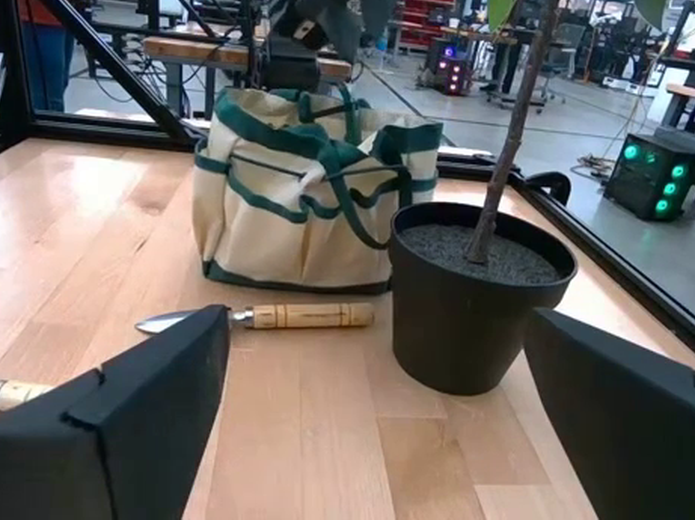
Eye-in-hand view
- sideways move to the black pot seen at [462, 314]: right: 62 mm
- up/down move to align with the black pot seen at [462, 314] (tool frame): down: 81 mm
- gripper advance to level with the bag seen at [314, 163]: 237 mm
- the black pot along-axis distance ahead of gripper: 158 mm
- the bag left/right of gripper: left
